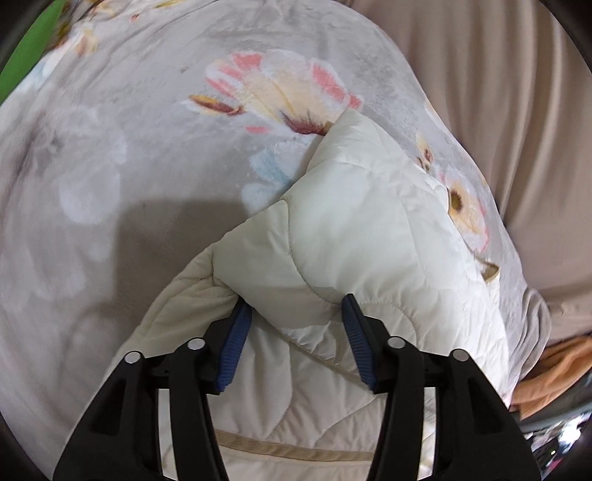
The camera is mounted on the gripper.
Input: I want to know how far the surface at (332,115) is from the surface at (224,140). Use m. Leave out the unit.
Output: 0.138
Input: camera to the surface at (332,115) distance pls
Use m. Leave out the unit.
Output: 0.235
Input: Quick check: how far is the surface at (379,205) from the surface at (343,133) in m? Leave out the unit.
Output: 0.072
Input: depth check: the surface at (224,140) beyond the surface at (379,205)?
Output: yes
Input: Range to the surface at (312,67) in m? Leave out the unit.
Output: 0.237
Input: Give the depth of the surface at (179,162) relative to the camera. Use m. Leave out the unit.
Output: 0.145
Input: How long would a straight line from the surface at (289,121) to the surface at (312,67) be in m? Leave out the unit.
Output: 0.114
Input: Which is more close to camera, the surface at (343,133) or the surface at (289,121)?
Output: surface at (343,133)
